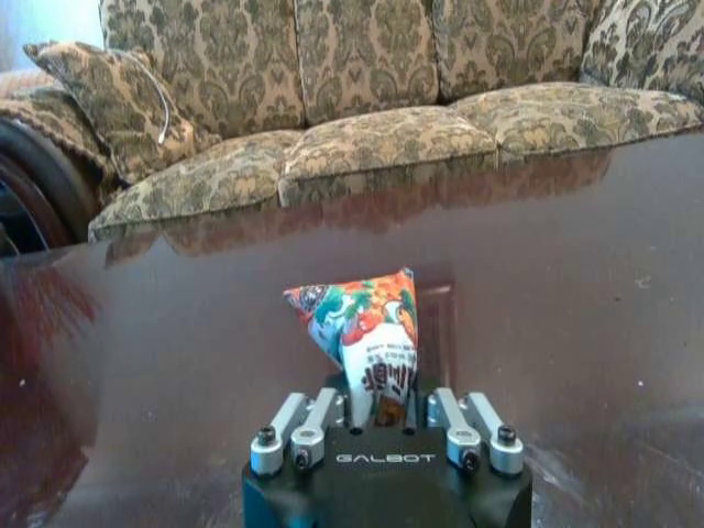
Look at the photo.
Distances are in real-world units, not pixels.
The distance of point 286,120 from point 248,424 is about 126.9 cm.
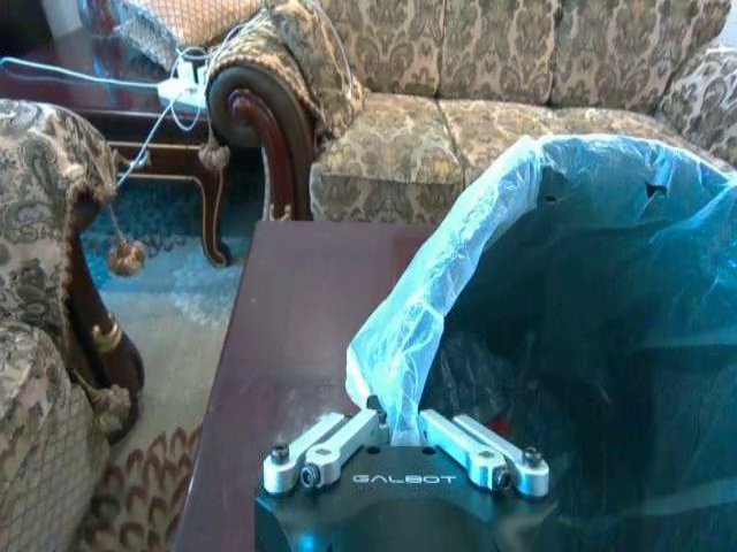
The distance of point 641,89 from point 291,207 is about 163.9 cm.
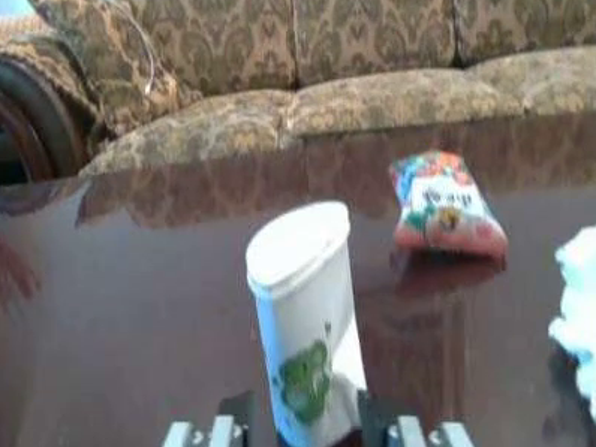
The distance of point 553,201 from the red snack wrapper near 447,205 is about 15.2 cm.
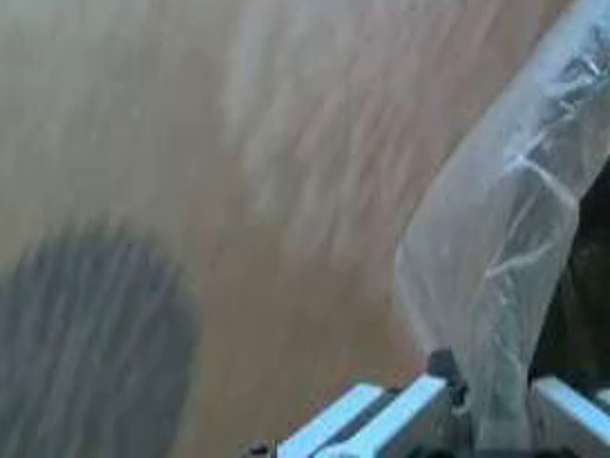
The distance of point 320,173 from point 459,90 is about 14.6 cm.
